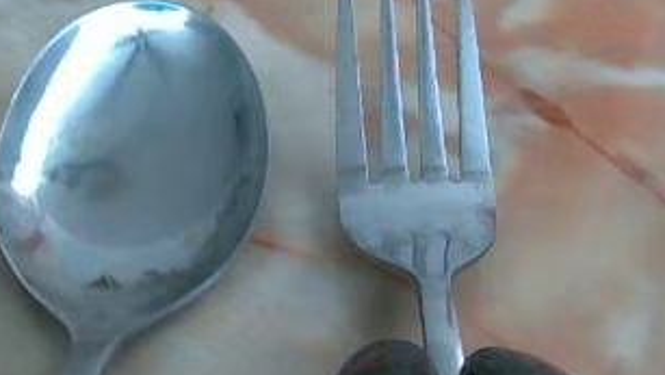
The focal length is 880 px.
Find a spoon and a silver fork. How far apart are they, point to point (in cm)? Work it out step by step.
Spoon: at (128, 163), depth: about 13.8 cm
Silver fork: at (423, 220), depth: about 13.3 cm
Gap in the image plane: about 4.7 cm
Depth gap = 13.8 - 13.3 = 0.5 cm
Distance = sqrt(gap in the image plane^2 + depth gap^2) = sqrt(4.7^2 + 0.5^2) = 4.7 cm
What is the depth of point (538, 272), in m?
0.129
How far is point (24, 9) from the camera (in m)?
0.172
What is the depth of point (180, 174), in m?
0.137
